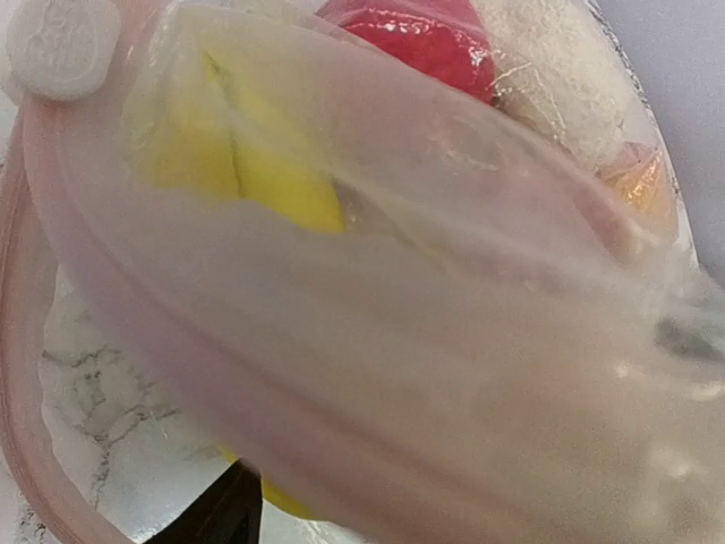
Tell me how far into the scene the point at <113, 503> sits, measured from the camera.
10.9 cm

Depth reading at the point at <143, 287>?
13.4 cm

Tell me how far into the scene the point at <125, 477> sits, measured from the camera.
11.3 cm

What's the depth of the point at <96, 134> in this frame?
13.2 cm

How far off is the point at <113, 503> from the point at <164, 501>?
2.2 cm

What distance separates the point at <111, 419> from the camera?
11.4 cm

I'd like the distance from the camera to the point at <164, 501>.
11.8 cm

